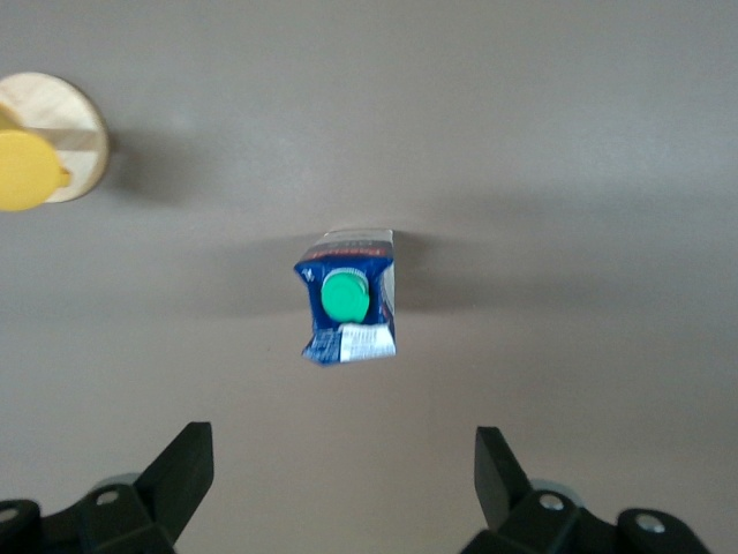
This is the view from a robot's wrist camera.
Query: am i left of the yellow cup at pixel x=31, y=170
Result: no
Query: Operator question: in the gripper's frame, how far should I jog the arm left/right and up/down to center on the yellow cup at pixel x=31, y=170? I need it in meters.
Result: 0.259 meters left, 0.133 meters up
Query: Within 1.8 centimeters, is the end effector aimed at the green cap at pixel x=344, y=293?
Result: no
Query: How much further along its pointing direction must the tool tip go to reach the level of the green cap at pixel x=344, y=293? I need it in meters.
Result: about 0.141 meters
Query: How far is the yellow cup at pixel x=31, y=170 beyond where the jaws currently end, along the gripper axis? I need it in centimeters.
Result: about 19.7 centimeters
